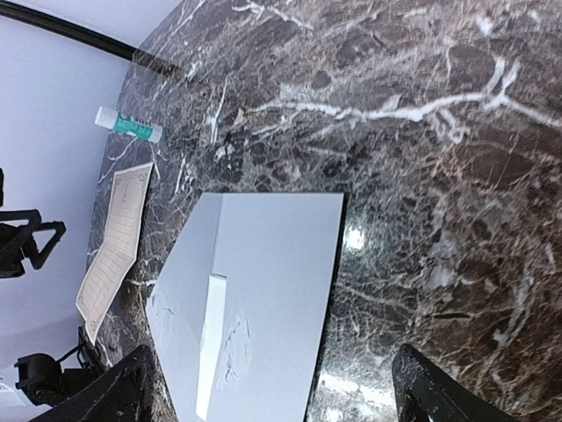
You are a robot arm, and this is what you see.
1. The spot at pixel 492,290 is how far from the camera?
About 10.3 centimeters from the camera.
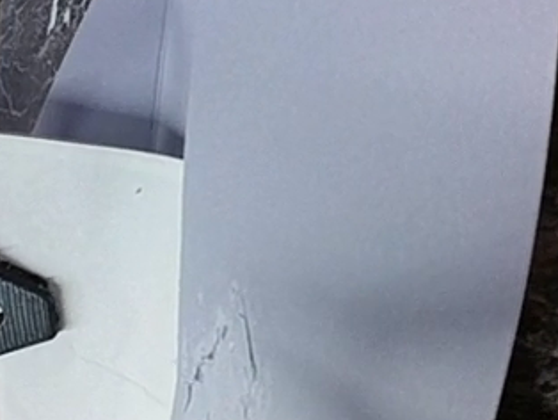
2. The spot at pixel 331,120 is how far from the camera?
About 11.0 centimeters from the camera.
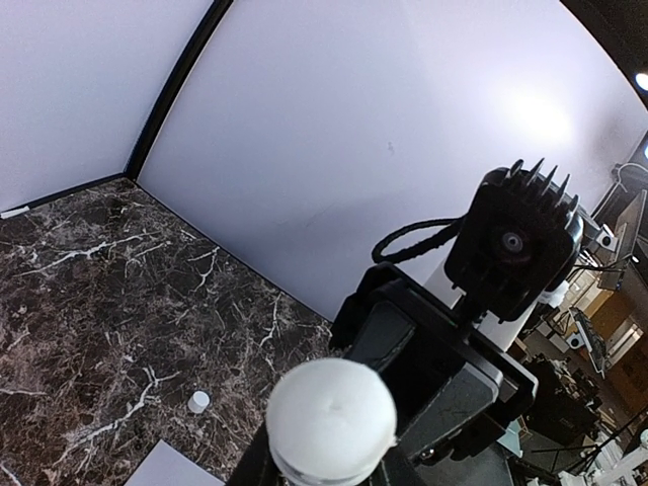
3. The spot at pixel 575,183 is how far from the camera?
About 65.5 centimeters from the camera.
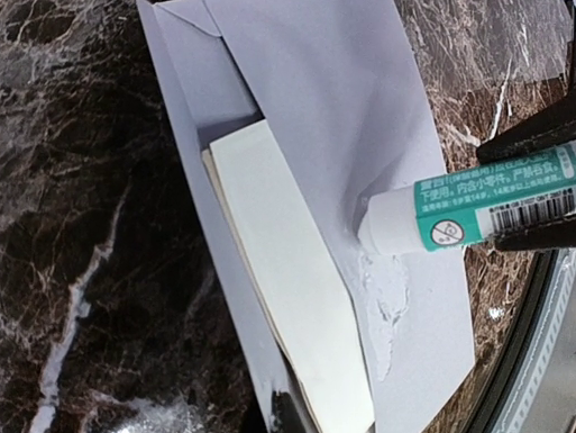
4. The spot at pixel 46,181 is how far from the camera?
About 8.7 centimeters from the camera.
